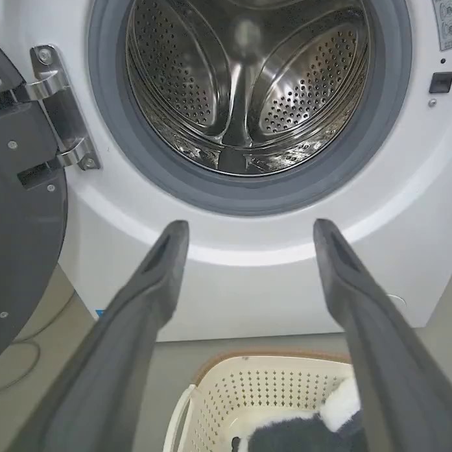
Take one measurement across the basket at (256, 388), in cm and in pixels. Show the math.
Physical span ~ 22.9 cm
Edge pixels: (167, 431), (331, 353)
Span in pixels = sqrt((331 - 167)**2 + (431 - 353)**2) = 182 px
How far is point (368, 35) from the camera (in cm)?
34.3
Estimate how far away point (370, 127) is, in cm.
37.2
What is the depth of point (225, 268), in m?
0.48
